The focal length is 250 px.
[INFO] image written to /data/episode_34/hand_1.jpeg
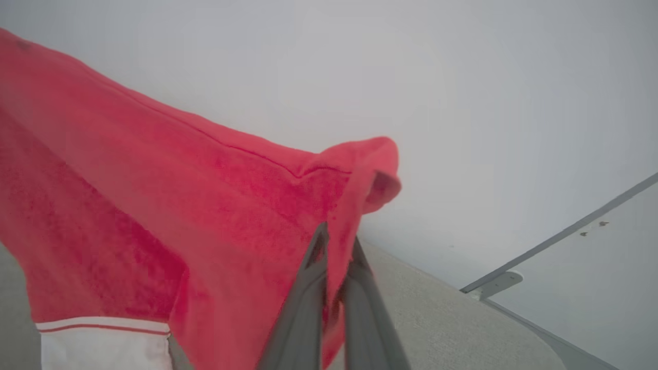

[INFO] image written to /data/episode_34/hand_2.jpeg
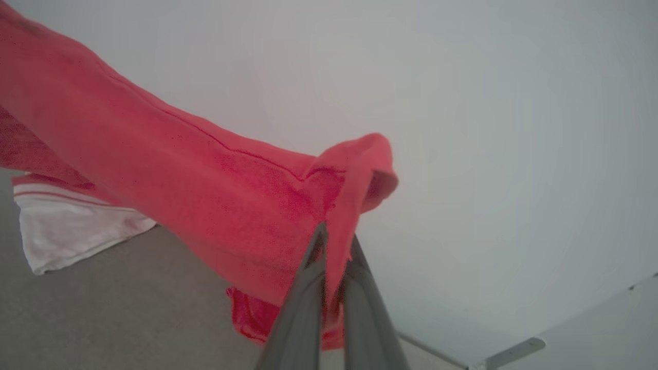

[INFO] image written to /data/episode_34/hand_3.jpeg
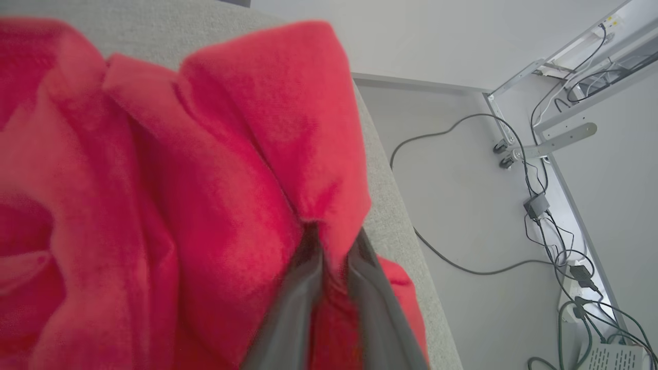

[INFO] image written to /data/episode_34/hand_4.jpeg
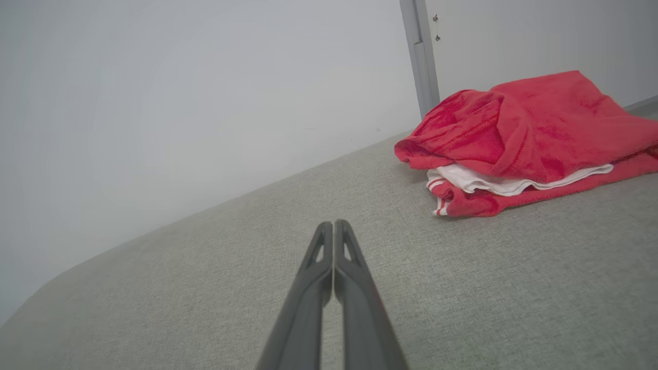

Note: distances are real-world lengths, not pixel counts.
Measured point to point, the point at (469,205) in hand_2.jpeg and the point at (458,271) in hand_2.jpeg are 11.7 cm apart.
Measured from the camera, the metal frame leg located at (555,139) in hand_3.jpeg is 87.1 cm away.
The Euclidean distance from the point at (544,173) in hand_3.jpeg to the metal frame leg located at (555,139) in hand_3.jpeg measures 18.1 cm.
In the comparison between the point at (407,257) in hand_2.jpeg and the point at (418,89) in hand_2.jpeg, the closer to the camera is the point at (418,89) in hand_2.jpeg.
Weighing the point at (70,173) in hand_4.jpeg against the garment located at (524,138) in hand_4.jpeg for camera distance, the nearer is the garment located at (524,138) in hand_4.jpeg.
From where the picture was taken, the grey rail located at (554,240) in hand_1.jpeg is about 47.5 cm away.
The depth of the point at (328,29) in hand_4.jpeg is 50.9 cm.
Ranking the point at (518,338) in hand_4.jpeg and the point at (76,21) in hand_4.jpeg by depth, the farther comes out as the point at (76,21) in hand_4.jpeg.
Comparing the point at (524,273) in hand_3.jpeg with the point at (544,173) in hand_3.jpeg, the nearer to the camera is the point at (524,273) in hand_3.jpeg.
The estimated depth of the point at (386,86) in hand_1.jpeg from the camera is 39.1 cm.
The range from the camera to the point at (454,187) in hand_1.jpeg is 47.0 cm.
